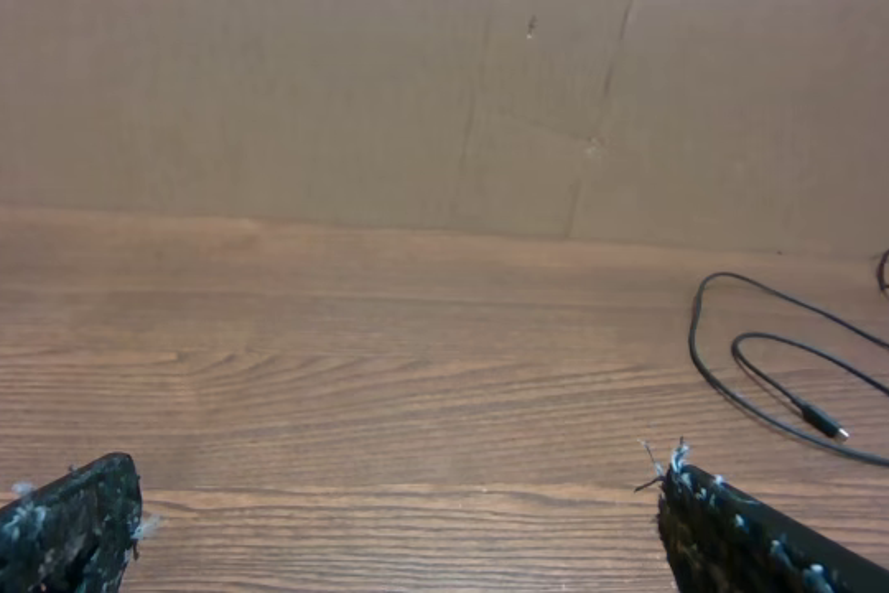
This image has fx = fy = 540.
After a 49 cm push forward along its pointing axis, is the end effector still shy of the small plug at (819, 419)? Return a boolean.
False

Would you need to slide right to line up with the small plug at (819, 419)? Return a boolean.
True

